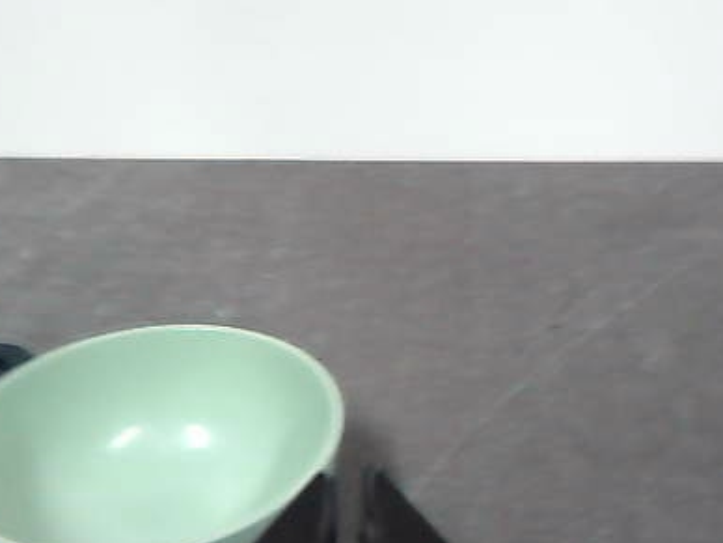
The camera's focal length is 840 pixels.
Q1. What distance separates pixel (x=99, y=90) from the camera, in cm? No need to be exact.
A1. 73 cm

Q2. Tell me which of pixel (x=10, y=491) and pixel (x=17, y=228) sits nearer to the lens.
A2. Pixel (x=10, y=491)

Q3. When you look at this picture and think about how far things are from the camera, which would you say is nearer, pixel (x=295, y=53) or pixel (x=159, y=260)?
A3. Pixel (x=159, y=260)

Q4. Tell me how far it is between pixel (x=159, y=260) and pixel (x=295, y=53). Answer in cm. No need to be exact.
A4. 24 cm

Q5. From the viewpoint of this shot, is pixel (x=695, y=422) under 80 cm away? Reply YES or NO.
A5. YES

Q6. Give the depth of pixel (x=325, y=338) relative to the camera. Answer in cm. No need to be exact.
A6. 46 cm

